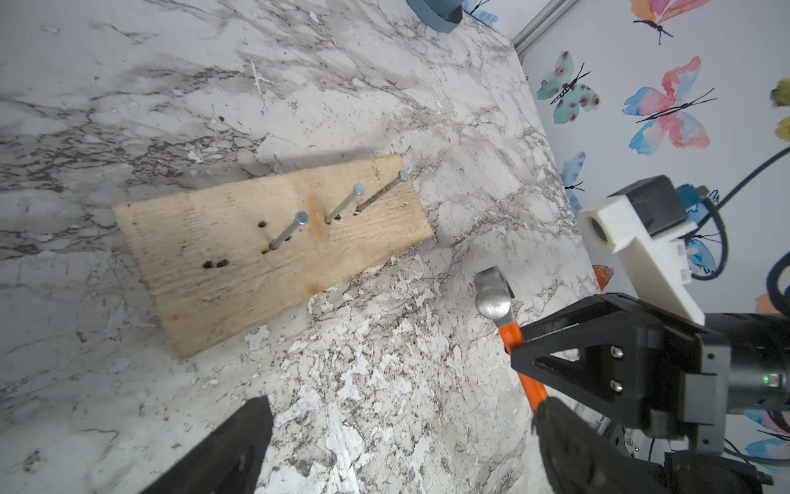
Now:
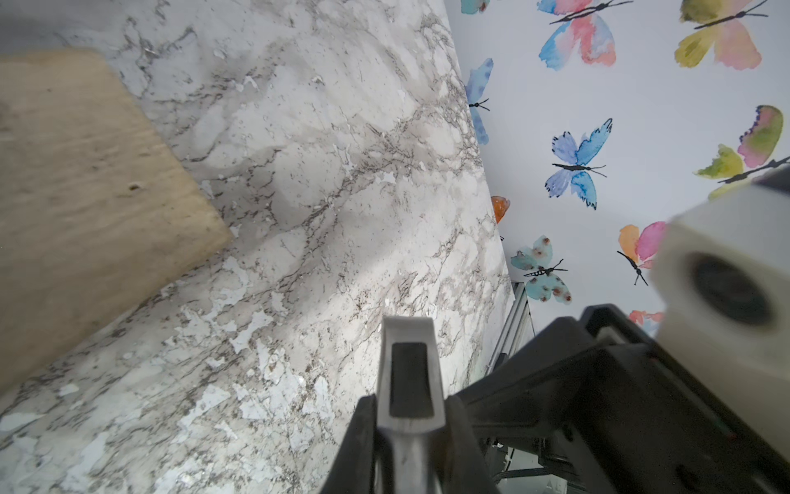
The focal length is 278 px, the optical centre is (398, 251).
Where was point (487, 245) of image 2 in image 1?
hidden
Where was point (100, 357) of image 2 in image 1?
[372, 282]
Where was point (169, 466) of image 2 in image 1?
[388, 351]
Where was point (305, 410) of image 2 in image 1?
[448, 363]
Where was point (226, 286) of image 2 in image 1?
[415, 268]
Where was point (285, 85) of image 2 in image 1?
[445, 171]
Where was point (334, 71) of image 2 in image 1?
[469, 163]
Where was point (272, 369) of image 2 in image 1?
[432, 325]
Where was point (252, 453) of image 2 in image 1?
[420, 371]
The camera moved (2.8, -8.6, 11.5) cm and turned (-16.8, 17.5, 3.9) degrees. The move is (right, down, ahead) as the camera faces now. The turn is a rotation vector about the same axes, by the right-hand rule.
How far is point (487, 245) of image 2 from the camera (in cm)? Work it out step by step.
Same point in image 1: hidden, so can't triangulate
Estimated depth ≈ 51.4 cm
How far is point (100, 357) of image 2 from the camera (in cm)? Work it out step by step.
Same point in image 1: (372, 282)
Lens distortion: small
Without the rotation = (372, 282) rotated by (16.8, -17.5, -3.9) degrees = (279, 203)
Parallax in x = 279 − 100 = 179 px
Pixels from centre = 279 − 398 = -119 px
Depth = (focal length × move right − pixels from centre × move ahead) / parallax = (278 × 2.8 − (-119) × 11.5) / 179 = (778.4 − (-1368.5)) / 179 = 2146.9 / 179 = 12.0 cm
